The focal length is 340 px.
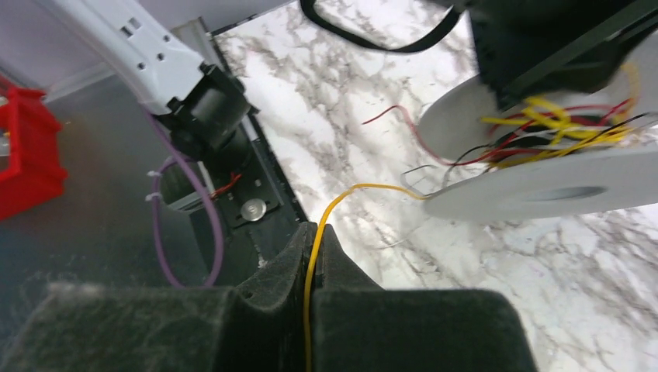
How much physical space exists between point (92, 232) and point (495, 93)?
1.593 ft

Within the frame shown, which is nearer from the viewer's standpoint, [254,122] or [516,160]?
[516,160]

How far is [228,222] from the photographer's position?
415 millimetres

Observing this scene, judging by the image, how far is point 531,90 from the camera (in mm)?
178

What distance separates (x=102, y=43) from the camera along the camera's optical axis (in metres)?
0.27

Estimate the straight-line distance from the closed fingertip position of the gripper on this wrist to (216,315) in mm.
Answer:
117

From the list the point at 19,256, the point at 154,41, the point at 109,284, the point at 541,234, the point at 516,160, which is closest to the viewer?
the point at 516,160

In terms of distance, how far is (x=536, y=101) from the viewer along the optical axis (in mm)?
207

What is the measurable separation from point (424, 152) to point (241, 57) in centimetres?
32.4

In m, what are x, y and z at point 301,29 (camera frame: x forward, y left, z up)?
(0.547, 0.048, 0.259)

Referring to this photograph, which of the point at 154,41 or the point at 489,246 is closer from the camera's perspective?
the point at 154,41

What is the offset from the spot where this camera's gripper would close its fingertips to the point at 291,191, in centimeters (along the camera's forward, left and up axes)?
(28.1, 4.5, 1.5)

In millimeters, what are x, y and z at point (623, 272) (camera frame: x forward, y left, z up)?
(353, -310, -90)

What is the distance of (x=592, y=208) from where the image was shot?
0.27m

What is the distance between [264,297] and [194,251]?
0.37 meters

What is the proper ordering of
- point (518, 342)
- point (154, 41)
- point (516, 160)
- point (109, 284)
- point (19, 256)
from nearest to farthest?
point (518, 342)
point (516, 160)
point (154, 41)
point (109, 284)
point (19, 256)

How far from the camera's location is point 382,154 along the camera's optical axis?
439 mm

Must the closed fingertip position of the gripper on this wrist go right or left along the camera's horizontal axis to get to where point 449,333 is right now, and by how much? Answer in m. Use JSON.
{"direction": "right", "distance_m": 0.016}

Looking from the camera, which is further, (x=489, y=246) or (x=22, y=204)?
(x=22, y=204)

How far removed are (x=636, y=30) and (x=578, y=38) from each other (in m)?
0.03

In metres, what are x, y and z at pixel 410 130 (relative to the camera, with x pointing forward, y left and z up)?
(0.449, -0.106, 0.077)

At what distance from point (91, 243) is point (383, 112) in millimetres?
419

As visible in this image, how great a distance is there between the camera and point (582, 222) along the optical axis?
377 millimetres

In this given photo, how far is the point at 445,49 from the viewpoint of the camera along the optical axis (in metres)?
0.50

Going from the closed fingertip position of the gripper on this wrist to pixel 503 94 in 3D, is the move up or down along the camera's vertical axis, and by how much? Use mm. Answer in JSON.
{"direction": "up", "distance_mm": 62}

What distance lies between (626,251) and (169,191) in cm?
54.4

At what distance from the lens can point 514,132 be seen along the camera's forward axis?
23.1 cm
